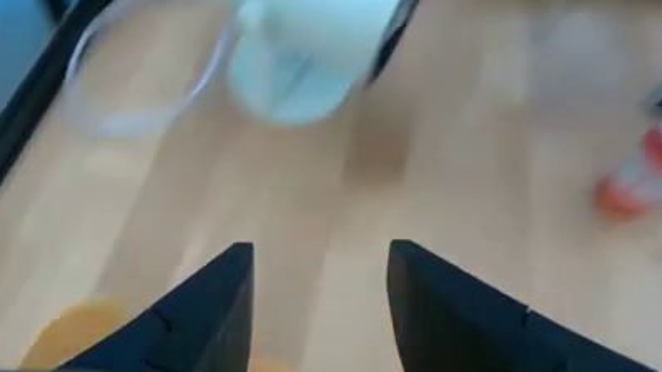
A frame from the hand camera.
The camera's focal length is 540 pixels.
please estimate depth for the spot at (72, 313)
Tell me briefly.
25.4 centimetres from the camera.
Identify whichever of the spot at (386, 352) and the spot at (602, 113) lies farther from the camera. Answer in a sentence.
The spot at (602, 113) is the more distant one.
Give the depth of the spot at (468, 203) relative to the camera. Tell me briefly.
41.4 centimetres.
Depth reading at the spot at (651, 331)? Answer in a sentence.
Its depth is about 37.3 centimetres.
